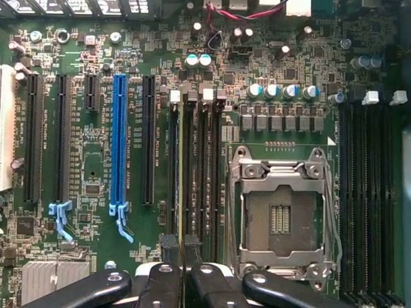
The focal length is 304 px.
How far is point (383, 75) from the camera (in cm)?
22.4
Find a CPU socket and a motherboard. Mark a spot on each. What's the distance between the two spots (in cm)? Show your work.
CPU socket: pixel (281, 208), depth ≈ 21.6 cm
Motherboard: pixel (98, 54), depth ≈ 22.2 cm
Difference in the image plane ≈ 17.3 cm
Depth difference = 22.2 - 21.6 = 0.6 cm
Straight-line distance = sqrt(difference in the image plane^2 + depth difference^2) = sqrt(17.3^2 + 0.6^2) = 17.3 cm
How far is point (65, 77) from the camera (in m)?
0.211
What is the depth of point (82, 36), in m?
0.221
